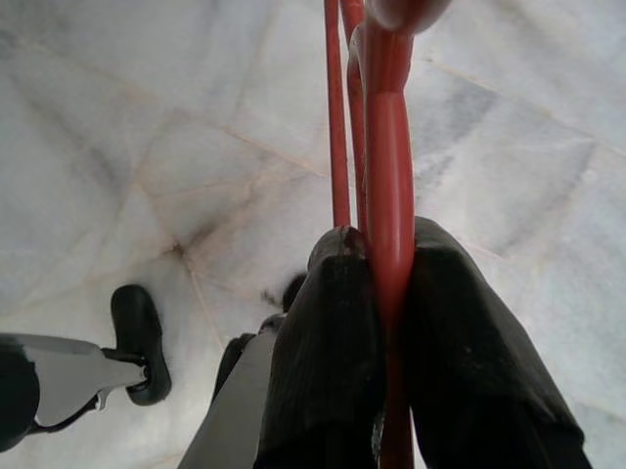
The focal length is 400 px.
Query: How far away does the spot at column 564, row 325 sit from the point where this was shot? Measure in centimetres.
Result: 65.5 cm
Query: How far away does the spot at column 274, row 296 sit from the point where this was shot? Measure in centimetres.
Result: 65.8 cm
Query: How far away does the spot at column 385, row 73 sit from the point where this was shot? Measure in centimetres.
Result: 7.2 cm
Query: How far away does the spot at column 545, row 107 sit from the point where this was shot? Measure in centimetres.
Result: 67.2 cm
Query: How far away does the spot at column 208, row 225 sit from the point where this was shot? Measure in centimetres.
Result: 67.0 cm
Query: How far away does the spot at column 103, row 202 sit from the point where this was shot? Measure in centimetres.
Result: 68.3 cm
